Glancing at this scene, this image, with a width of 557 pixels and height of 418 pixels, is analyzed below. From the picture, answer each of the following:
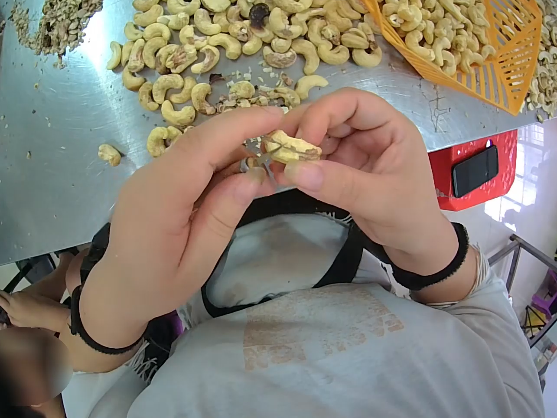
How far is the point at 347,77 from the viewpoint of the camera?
196 mm

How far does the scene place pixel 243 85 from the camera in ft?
0.597

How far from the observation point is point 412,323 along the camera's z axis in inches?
6.50

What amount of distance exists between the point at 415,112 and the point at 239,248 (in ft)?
0.776

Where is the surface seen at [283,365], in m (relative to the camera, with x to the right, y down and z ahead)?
(0.004, 0.102, 0.151)

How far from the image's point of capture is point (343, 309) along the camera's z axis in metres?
0.196

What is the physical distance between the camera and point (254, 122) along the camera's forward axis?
3.95 inches

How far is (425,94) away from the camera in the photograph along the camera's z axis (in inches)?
8.17

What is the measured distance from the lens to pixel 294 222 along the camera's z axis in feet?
1.065

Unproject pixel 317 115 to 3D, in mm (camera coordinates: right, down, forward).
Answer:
(17, -41, 113)

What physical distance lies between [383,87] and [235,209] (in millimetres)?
175

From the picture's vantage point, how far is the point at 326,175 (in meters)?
0.111

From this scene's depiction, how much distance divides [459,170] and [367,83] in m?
0.408

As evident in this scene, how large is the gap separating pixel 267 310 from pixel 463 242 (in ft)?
0.582

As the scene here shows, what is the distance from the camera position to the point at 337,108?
4.50 inches

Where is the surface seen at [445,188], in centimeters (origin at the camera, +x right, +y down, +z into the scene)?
(37.0, -4.0, 50.6)

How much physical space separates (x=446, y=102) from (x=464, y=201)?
0.418 m
